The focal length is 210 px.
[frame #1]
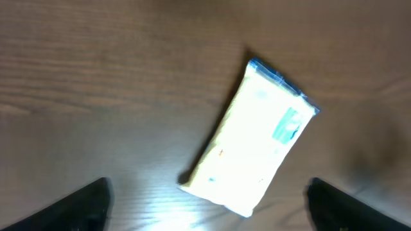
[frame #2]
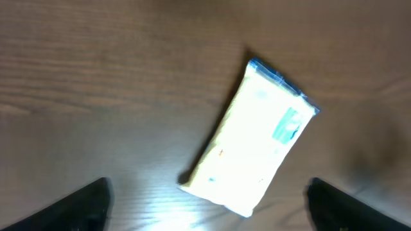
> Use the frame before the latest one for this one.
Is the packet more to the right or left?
right
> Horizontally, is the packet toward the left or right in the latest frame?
right
